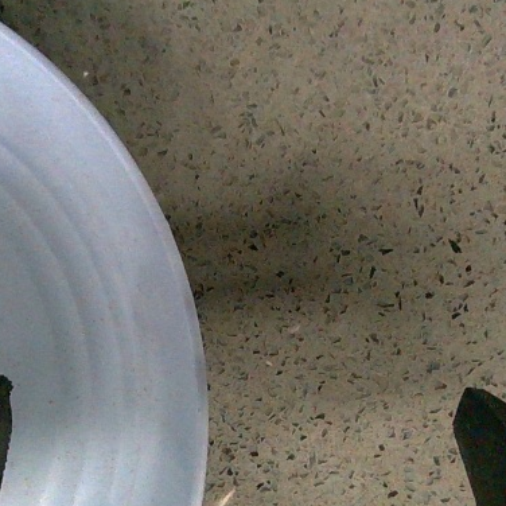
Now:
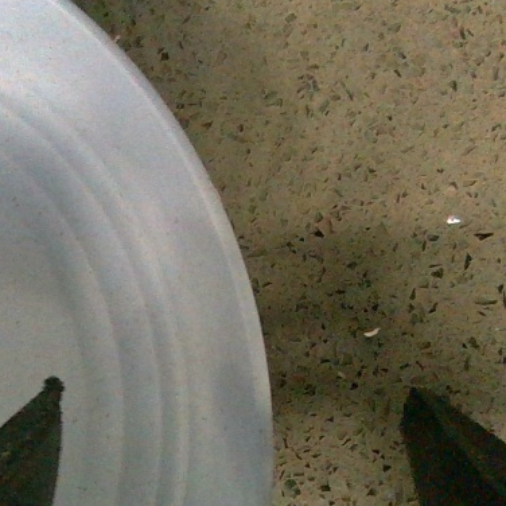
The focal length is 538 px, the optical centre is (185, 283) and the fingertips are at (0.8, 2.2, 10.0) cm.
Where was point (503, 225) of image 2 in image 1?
[401, 242]
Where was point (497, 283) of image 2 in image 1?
[394, 290]
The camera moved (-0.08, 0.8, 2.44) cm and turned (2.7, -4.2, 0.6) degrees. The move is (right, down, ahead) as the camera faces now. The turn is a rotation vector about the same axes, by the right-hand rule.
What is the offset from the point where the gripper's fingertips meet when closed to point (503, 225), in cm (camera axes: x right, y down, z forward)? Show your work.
Match in image 1: (401, 242)
Lens distortion: small
With the camera's turn undone = (401, 242) rotated by (-2.7, 4.2, -0.6) degrees = (447, 264)
Shift in x = 447 - 503 = -56 px
Pixels from centre = 447 - 185 = 262 px
Depth = (focal length · move right - pixels from centre · move ahead) / shift = (538 · (-0.08) - 262 · 2.44) / (-56) = (-43.04 - 639.28) / (-56) = -682.32 / (-56) = 12.2 cm
Right of the camera = (x - centre x) · depth / focal length = (503 - 185) · 12.2 / 538 = 7.2 cm
Down from the camera = (y - centre y) · depth / focal length = (225 - 283) · 12.2 / 538 = -1.3 cm
From the fingertips = (right, down, depth) - fingertips = (7.2, -1.3, 12.2) - (0.8, 2.2, 10.0) = (6.4, -3.5, 2.2) cm
Between the fingers? no
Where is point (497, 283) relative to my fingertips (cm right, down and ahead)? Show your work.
Match in image 1: (394, 290)
Lens distortion: small
With the camera's turn undone = (394, 290) rotated by (-2.7, 4.2, -0.6) degrees = (441, 314)
Shift in x = 441 - 497 = -56 px
Pixels from centre = 441 - 185 = 256 px
Depth = (focal length · move right - pixels from centre · move ahead) / shift = (538 · (-0.08) - 256 · 2.44) / (-56) = (-43.04 - 624.64) / (-56) = -667.68 / (-56) = 11.9 cm
Right of the camera = (x - centre x) · depth / focal length = (497 - 185) · 11.9 / 538 = 6.9 cm
Down from the camera = (y - centre y) · depth / focal length = (283 - 283) · 11.9 / 538 = 0.0 cm
From the fingertips = (right, down, depth) - fingertips = (6.9, 0.0, 11.9) - (0.8, 2.2, 10.0) = (6.1, -2.2, 1.9) cm
Between the fingers? no
